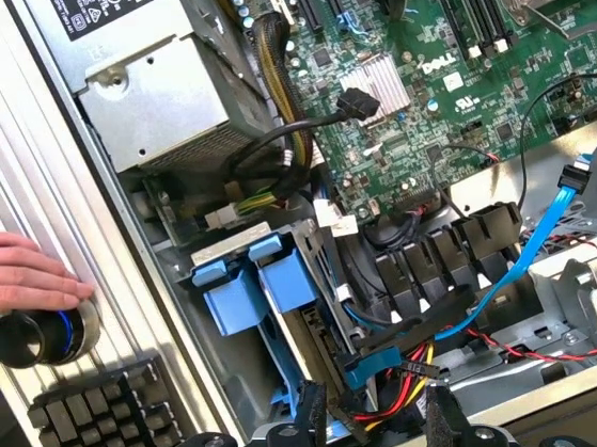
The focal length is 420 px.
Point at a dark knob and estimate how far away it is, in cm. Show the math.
Position in the image: (43, 332)
Edges: (45, 310), (53, 365)
Span in pixels = √((53 − 45)² + (365 − 310)²) = 56 px
True span ≈ 4.9 cm
Depth = focal length × true span ÷ span in pixels = 420 × 4.9 ÷ 56 = 36.8 cm
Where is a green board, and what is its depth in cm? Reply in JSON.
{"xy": [443, 67], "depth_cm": 33.2}
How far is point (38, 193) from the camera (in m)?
0.379
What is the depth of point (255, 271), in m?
0.235
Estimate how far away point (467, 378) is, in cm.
26.4
